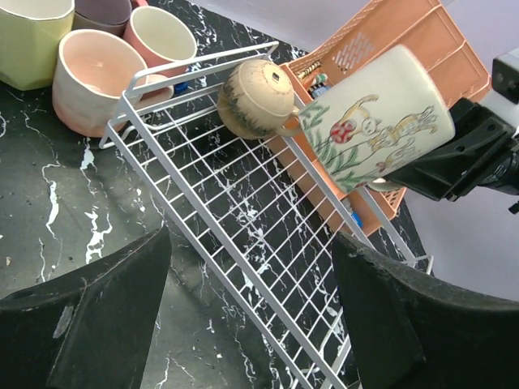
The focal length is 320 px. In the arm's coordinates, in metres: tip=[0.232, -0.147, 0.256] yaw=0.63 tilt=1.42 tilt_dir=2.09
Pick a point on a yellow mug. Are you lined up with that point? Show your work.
Yellow mug: at (33, 26)
Where the gripper would land, going straight down: (111, 308)
Gap right in the image ≈ -0.140 m
Gap up in the image ≈ 0.210 m
Image right, in the arm's axes = (cos(yaw), sin(yaw)) = (cos(0.63), sin(0.63)) = (0.808, 0.589)
Image up, in the arm's axes = (-sin(yaw), cos(yaw)) = (-0.589, 0.808)
Move = gap right × image right + gap up × image up = -0.140 × (0.808, 0.589) + 0.210 × (-0.589, 0.808) = (-0.237, 0.087) m
New position = tip + move = (0.232, -0.147) + (-0.237, 0.087) = (-0.005, -0.060) m
Distance to move = √((-0.237)² + 0.087²) = 0.252 m
Lined up (within 0.02 m)? 0.252 ≥ 0.02, so no
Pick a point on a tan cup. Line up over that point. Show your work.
Tan cup: at (98, 64)
Where the gripper would land, going straight down: (111, 308)
Gap right in the image ≈ -0.084 m
Gap up in the image ≈ 0.246 m
Image right, in the arm's axes = (cos(yaw), sin(yaw)) = (cos(0.63), sin(0.63)) = (0.808, 0.589)
Image up, in the arm's axes = (-sin(yaw), cos(yaw)) = (-0.589, 0.808)
Move = gap right × image right + gap up × image up = -0.084 × (0.808, 0.589) + 0.246 × (-0.589, 0.808) = (-0.213, 0.149) m
New position = tip + move = (0.232, -0.147) + (-0.213, 0.149) = (0.019, 0.002) m
Distance to move = √((-0.213)² + 0.149²) = 0.260 m
Lined up to begin with (within 0.02 m)? 0.260 ≥ 0.02, so no
